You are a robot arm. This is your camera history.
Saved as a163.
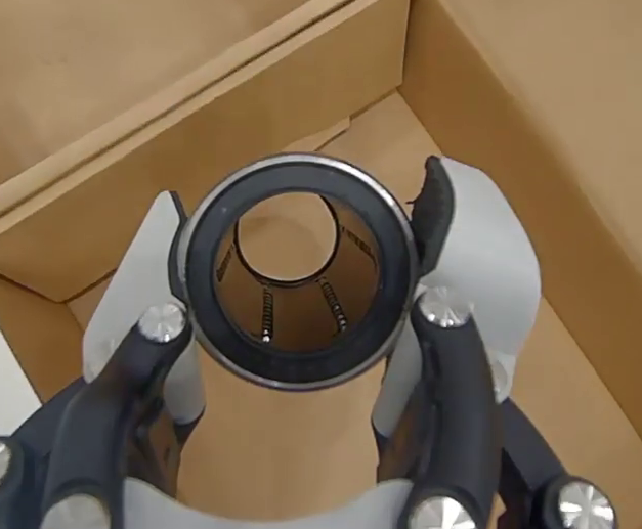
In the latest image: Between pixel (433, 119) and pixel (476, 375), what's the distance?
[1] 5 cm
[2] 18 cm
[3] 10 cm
2

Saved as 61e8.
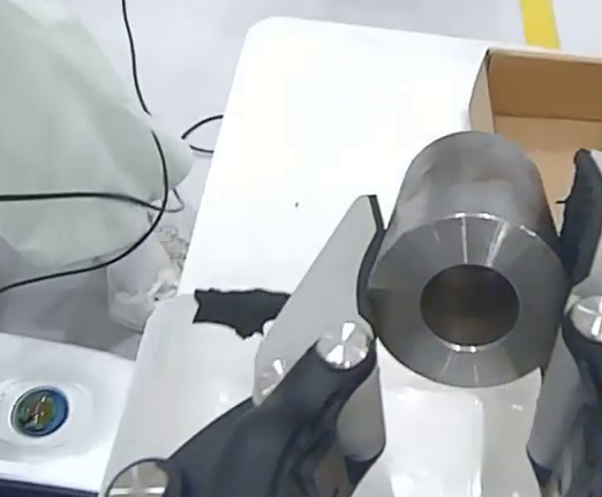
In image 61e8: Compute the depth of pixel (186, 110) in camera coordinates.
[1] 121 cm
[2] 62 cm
1

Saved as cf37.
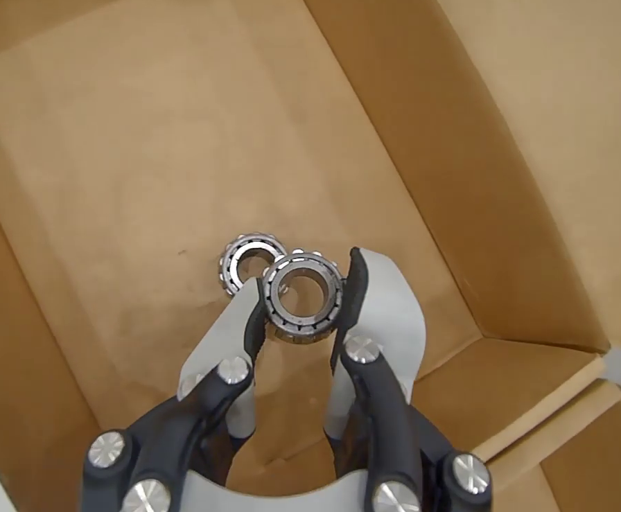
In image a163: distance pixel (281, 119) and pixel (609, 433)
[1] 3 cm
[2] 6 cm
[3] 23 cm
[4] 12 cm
3

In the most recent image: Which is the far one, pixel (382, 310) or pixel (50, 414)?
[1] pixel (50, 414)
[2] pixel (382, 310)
1

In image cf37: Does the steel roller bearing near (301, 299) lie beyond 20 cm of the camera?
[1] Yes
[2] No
2

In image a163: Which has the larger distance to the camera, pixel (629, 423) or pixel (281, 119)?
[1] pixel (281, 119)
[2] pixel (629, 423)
2

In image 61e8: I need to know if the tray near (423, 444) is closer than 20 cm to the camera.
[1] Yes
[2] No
2

